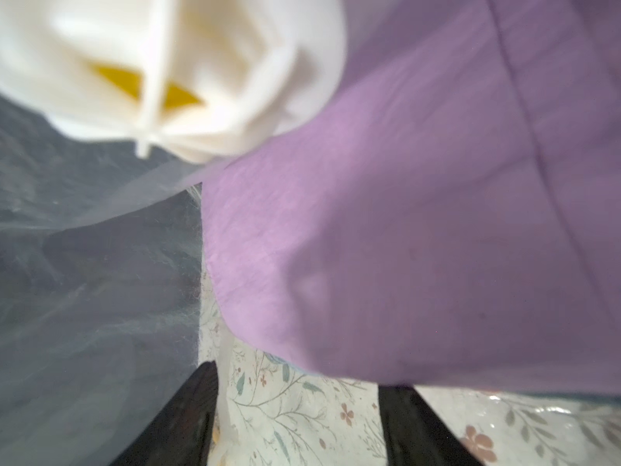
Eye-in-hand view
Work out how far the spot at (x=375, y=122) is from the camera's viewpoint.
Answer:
8.6 cm
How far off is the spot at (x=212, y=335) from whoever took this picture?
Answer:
42.7 cm
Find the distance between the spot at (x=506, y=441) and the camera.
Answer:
13.2 cm
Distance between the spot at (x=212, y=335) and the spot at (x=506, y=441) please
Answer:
39.8 cm
